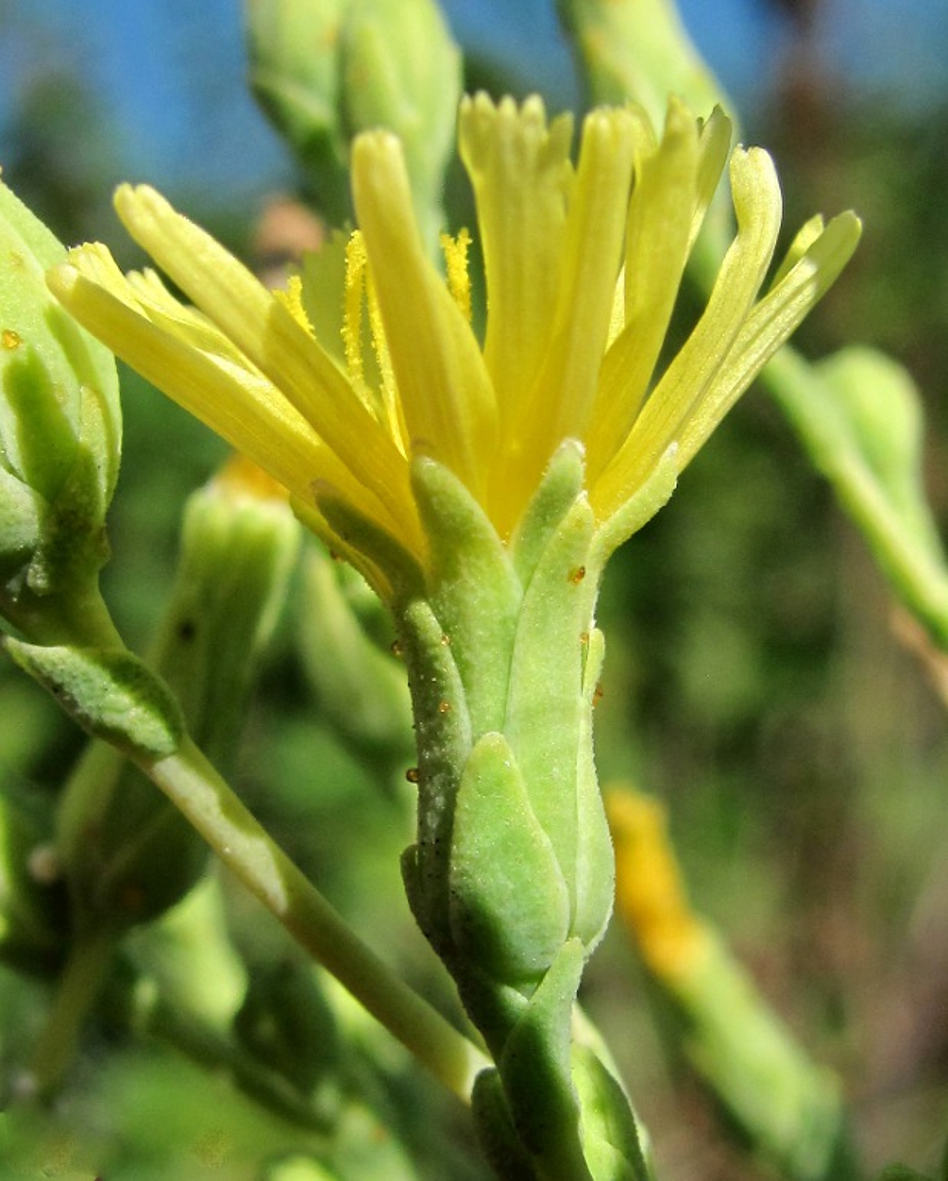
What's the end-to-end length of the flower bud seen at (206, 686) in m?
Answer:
0.011 metres.
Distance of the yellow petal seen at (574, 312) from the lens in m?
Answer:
0.041 metres.
